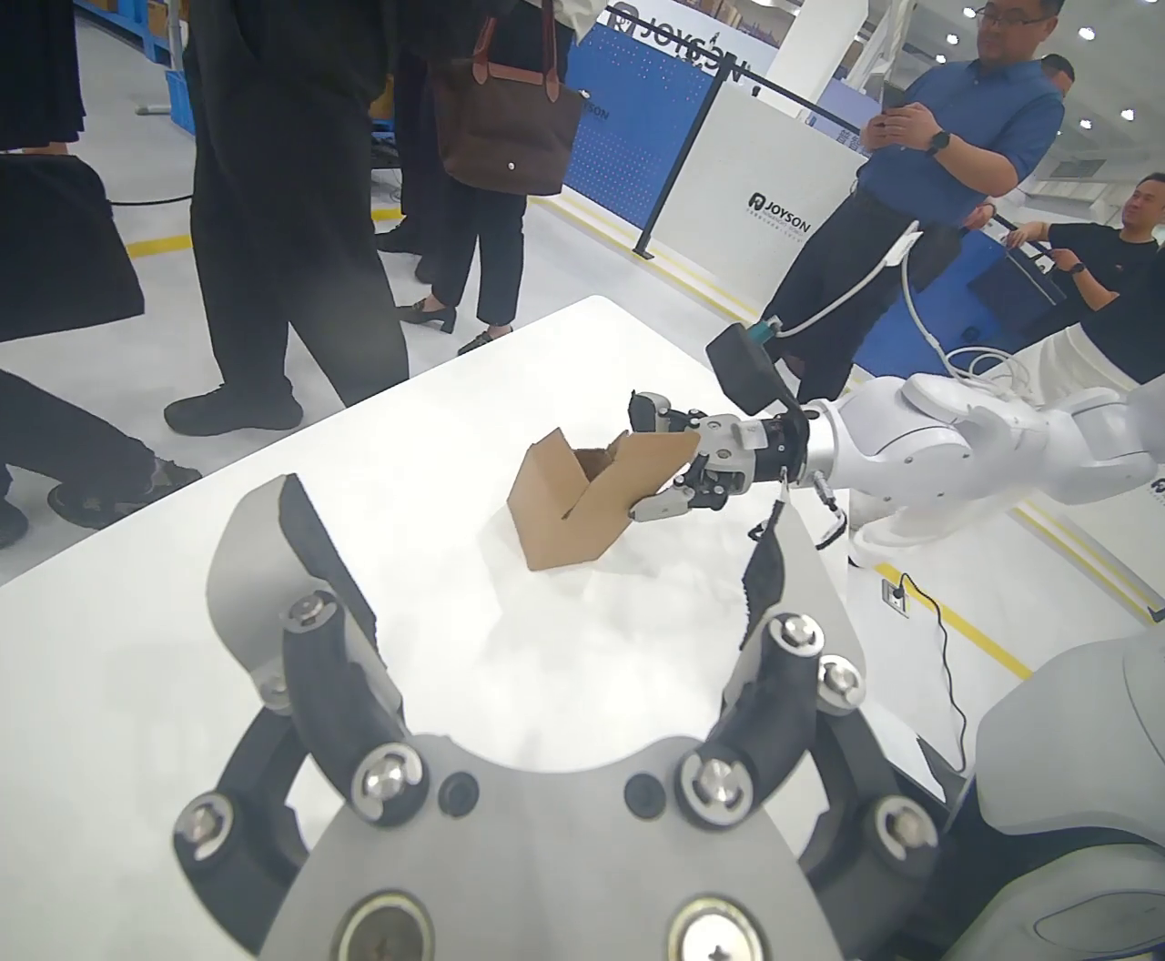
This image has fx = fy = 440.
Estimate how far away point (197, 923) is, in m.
0.183
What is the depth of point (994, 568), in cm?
203.4
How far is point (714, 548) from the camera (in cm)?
52.1
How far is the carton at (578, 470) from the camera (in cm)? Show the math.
True span ≈ 10.0 cm
Edges: (543, 437), (629, 517)
Span in the image = √((629 − 543)² + (517 − 437)²) = 117 px
Depth = focal length × true span / span in the image = 440 × 10.0 / 117 = 37.6 cm
